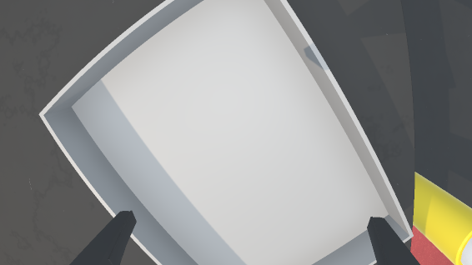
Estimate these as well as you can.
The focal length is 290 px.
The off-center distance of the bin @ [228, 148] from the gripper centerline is 32 millimeters left.
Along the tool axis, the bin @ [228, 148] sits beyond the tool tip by 146 millimeters.
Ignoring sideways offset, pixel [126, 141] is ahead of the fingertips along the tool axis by 137 millimeters.
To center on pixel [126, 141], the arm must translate left.
